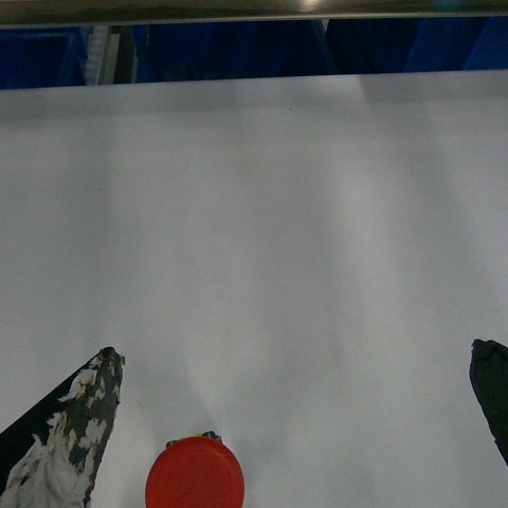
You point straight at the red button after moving 33 mm to the left and 76 mm down.
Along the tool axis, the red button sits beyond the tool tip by 21 mm.
